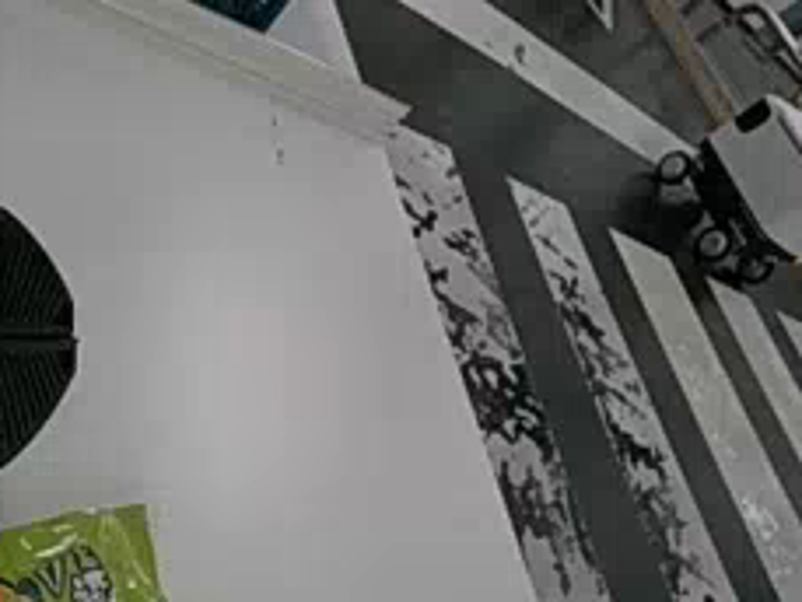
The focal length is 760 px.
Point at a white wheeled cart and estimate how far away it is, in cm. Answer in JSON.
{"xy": [779, 194], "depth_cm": 372.8}
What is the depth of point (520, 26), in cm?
405.7
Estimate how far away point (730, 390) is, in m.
3.294
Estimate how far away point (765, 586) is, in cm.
255.1
